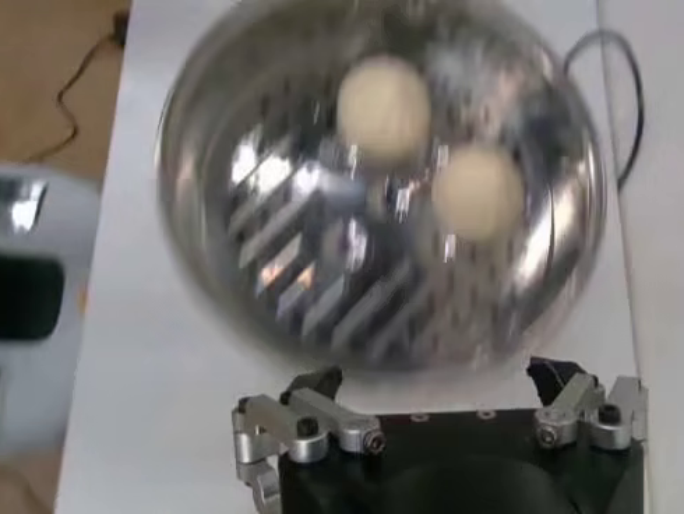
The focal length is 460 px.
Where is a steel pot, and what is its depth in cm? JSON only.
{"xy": [313, 267], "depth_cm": 34.8}
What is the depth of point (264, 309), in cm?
33.3
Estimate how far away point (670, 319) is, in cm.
55.7
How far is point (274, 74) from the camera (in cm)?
37.1
